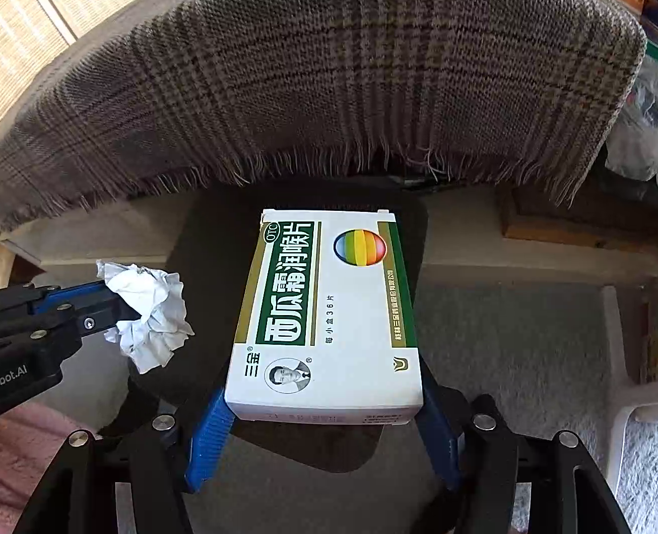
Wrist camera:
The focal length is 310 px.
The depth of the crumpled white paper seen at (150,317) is 0.134 m.
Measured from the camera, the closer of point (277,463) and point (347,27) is point (347,27).
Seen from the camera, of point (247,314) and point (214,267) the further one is point (214,267).
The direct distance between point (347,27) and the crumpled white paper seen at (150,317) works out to 0.171 m.
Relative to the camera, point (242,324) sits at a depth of 0.106 m.
